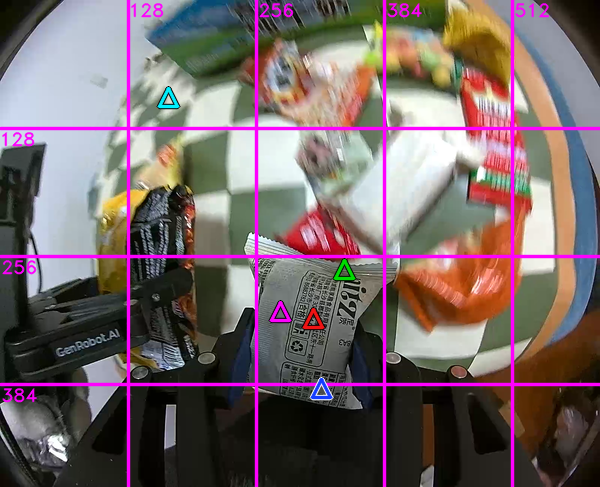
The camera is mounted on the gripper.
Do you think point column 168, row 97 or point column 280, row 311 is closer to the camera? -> Point column 280, row 311
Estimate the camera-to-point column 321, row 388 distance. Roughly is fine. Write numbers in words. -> Ten centimetres
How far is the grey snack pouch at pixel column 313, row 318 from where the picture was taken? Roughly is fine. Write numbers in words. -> Ten centimetres
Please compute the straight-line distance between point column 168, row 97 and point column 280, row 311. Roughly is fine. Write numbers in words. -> Thirty-seven centimetres
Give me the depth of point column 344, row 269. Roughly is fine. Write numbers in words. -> Eleven centimetres
